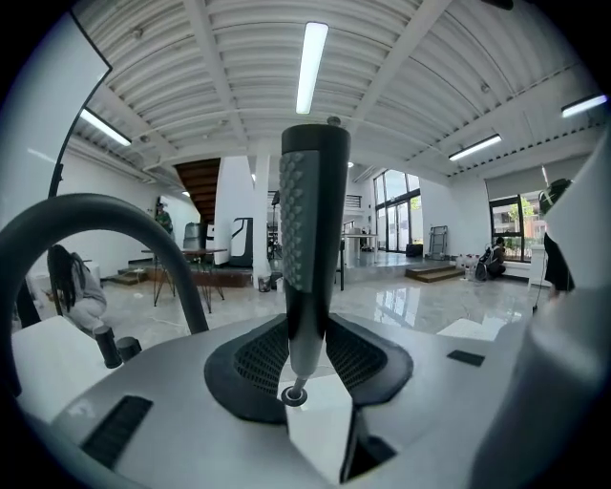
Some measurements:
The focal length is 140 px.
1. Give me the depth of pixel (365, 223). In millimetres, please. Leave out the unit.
6259
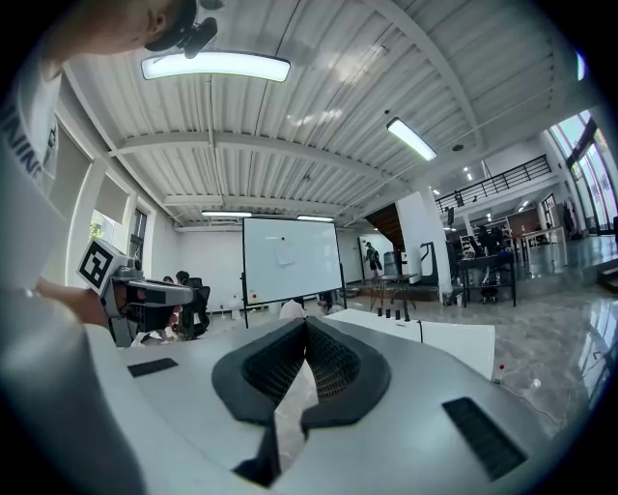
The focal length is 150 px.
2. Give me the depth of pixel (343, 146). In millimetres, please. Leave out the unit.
2018
